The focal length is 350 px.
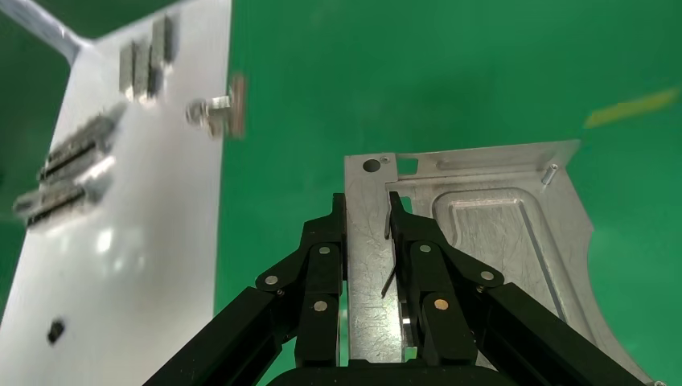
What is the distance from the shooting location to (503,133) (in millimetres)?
289

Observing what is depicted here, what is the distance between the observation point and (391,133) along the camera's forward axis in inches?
12.78

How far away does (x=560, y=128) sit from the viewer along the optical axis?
0.903 ft

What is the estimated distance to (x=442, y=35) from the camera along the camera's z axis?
34.0cm

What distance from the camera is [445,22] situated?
343 millimetres
